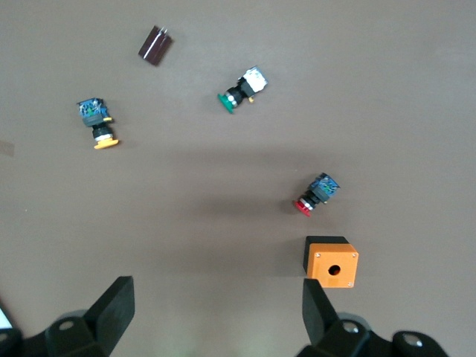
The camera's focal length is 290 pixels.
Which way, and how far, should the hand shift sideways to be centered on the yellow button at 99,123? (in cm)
left 21.4

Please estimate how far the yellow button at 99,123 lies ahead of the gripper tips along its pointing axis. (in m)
0.317

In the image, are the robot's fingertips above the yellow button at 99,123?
no

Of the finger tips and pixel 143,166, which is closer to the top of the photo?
pixel 143,166

